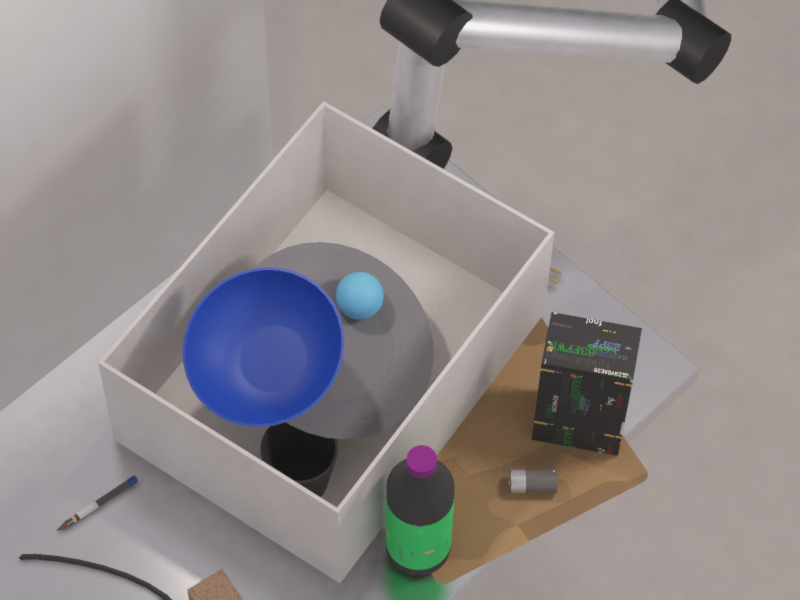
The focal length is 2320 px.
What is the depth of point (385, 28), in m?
2.443
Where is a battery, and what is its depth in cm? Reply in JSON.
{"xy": [533, 481], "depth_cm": 247.5}
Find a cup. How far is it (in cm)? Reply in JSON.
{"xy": [300, 456], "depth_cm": 250.5}
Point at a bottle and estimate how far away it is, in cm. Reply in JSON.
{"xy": [419, 512], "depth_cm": 232.0}
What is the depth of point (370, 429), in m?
2.455
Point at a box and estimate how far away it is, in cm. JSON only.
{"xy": [585, 383], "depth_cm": 239.9}
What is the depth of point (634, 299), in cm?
352.6
